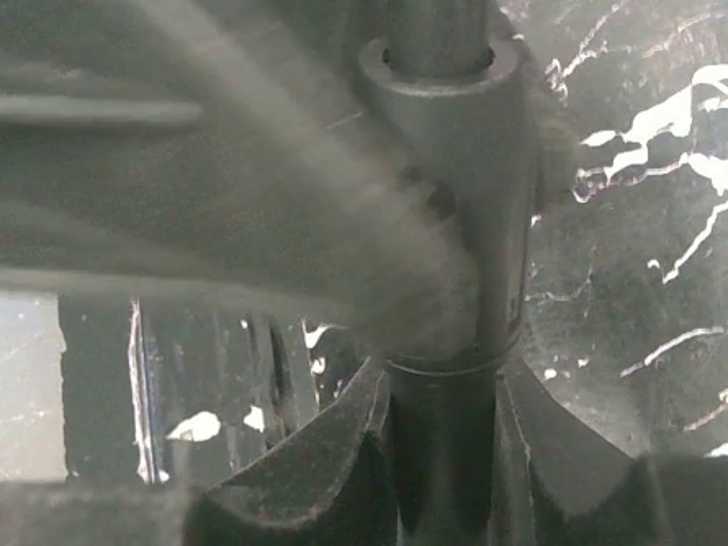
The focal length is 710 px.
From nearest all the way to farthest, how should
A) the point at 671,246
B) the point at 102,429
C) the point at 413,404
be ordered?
1. the point at 413,404
2. the point at 671,246
3. the point at 102,429

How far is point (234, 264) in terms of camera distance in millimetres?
81

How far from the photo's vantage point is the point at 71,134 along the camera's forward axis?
0.082m

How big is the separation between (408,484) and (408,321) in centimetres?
4.1

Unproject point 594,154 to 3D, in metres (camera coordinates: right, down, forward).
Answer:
(0.096, -0.049, 0.285)

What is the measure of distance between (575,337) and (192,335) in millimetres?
194

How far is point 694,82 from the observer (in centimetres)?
27.1

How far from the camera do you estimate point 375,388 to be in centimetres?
11.4

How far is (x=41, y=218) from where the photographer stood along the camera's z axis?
9.3cm

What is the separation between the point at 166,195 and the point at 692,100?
25.1cm

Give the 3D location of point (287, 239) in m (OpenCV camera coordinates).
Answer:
(-0.008, -0.003, 0.075)

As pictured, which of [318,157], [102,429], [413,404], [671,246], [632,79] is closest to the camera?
[318,157]

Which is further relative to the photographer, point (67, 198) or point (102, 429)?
point (102, 429)

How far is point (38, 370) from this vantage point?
41.3cm

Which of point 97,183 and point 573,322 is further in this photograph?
point 573,322

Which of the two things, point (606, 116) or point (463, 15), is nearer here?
point (463, 15)

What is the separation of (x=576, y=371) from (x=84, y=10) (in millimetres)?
232

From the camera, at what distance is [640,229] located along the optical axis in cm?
26.7

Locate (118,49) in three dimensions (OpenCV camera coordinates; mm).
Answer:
(-23, -21, 71)

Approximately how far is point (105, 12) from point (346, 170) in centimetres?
2.6

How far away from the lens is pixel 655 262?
0.856ft

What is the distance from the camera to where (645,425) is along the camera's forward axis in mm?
248

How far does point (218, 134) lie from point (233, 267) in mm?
16
